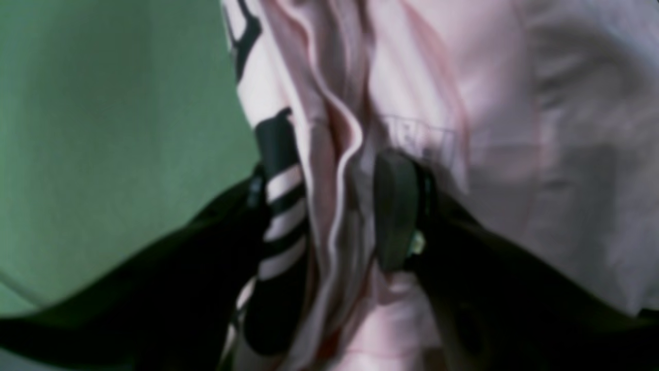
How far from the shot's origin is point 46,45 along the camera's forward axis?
0.141m

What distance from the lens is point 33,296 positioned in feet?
0.471

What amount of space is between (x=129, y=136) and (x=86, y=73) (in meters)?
0.039

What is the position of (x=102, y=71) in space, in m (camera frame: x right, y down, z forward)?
(-0.120, -0.060, 0.142)

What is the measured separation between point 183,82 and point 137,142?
3.9cm

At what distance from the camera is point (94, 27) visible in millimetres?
141

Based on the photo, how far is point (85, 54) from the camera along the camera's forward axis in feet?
0.465

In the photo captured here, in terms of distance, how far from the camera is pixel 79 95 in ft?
0.466

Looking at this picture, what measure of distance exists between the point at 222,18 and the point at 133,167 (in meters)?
0.089

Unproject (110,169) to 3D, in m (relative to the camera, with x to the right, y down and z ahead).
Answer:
(-0.115, -0.010, 0.143)

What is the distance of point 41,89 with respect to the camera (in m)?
0.142

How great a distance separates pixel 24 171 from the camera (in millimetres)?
143

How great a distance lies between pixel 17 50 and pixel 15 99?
2.5 cm

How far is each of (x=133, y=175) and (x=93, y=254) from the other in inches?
1.80

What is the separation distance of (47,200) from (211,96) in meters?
0.102

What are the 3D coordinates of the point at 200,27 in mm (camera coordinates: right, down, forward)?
(-69, -82, 142)

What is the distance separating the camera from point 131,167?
5.62 inches

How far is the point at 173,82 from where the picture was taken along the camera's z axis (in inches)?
5.62
